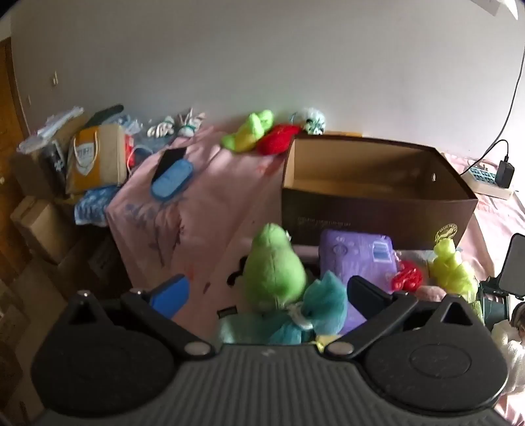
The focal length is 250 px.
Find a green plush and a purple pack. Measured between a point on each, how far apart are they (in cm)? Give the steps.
Green plush: at (274, 274), depth ≈ 26.4 cm
Purple pack: at (348, 255), depth ≈ 28.8 cm
Gap in the image plane ≈ 9.3 cm
Depth gap = 28.8 - 26.4 = 2.4 cm
Total distance = √(gap in the image plane² + depth gap²) = √(9.3² + 2.4²) = 9.6 cm
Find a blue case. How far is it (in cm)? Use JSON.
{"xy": [172, 181], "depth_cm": 56.0}
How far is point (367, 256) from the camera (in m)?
0.286
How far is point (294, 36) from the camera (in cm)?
58.4
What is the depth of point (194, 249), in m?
0.443
